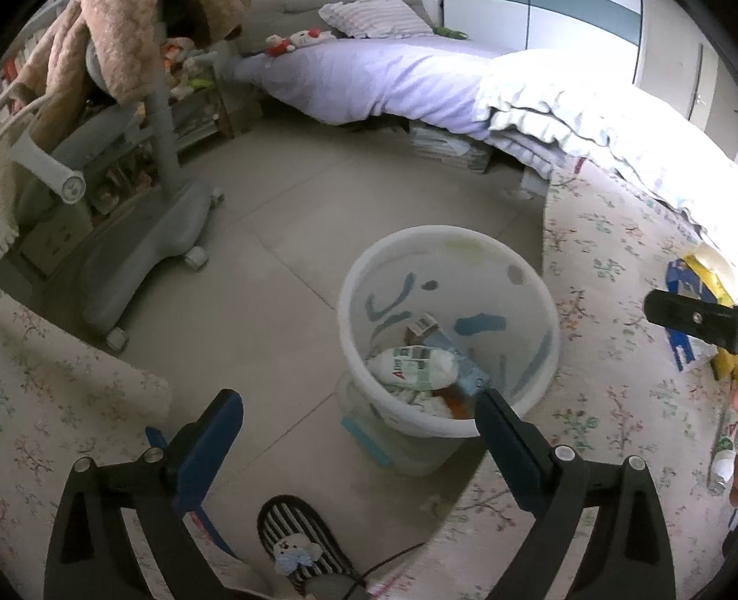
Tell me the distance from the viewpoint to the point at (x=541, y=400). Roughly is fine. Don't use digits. Nineteen centimetres
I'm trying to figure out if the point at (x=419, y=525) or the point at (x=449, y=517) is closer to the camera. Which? The point at (x=449, y=517)
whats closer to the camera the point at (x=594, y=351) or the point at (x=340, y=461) The point at (x=594, y=351)
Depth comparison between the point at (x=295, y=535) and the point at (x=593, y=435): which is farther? The point at (x=295, y=535)
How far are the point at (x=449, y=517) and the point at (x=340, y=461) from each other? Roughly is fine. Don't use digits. Thirty-one centimetres
